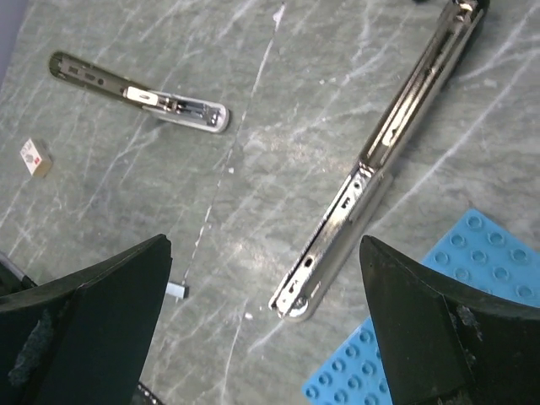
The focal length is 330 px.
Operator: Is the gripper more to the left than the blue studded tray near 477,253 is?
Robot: Yep.
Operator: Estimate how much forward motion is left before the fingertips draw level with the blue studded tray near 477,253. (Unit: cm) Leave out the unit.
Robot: 3
